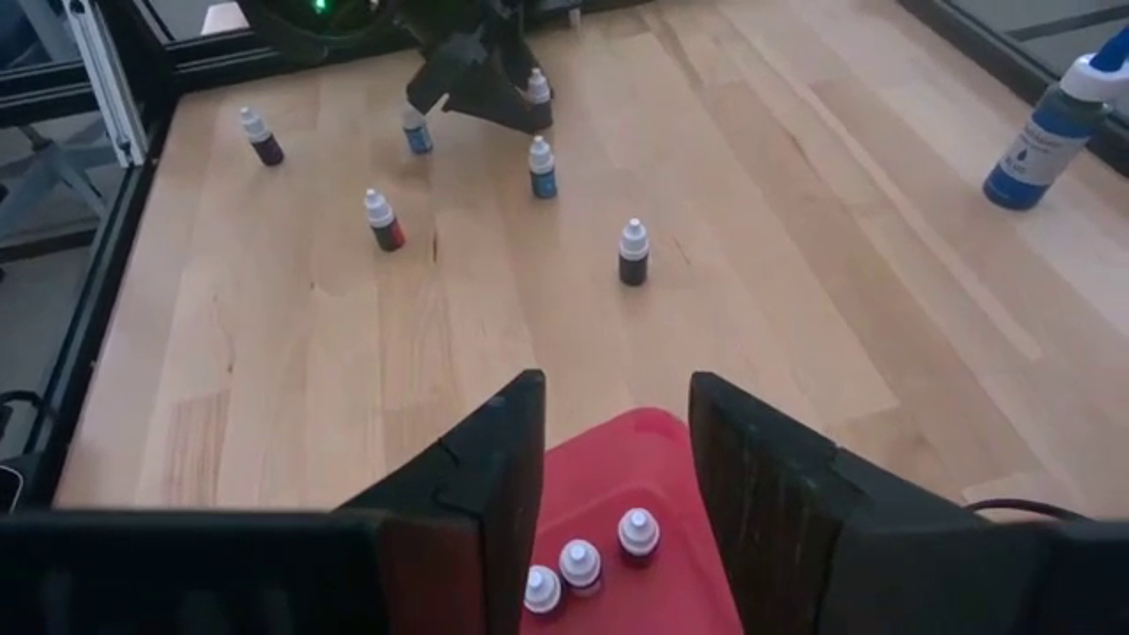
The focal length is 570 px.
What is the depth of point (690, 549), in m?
0.274
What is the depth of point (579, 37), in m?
0.569
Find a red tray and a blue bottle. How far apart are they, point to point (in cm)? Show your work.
Red tray: at (621, 468), depth: about 27.6 cm
Blue bottle: at (1071, 108), depth: about 33.2 cm
Gap in the image plane: about 33.3 cm
Depth gap = 33.2 - 27.6 = 5.6 cm
Straight-line distance = sqrt(gap in the image plane^2 + depth gap^2) = sqrt(33.3^2 + 5.6^2) = 33.8 cm
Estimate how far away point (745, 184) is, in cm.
42.4
